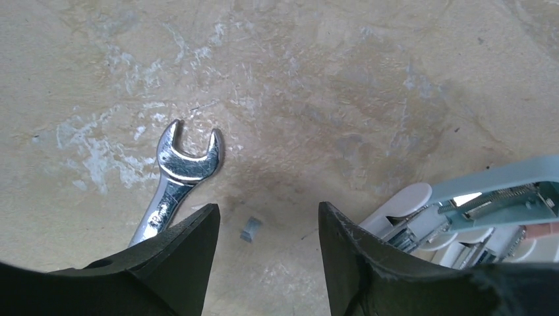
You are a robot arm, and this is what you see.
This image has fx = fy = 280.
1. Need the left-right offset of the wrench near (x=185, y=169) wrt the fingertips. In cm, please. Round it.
5 cm to the left, roughly.
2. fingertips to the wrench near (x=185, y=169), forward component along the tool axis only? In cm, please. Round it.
Approx. 2 cm.
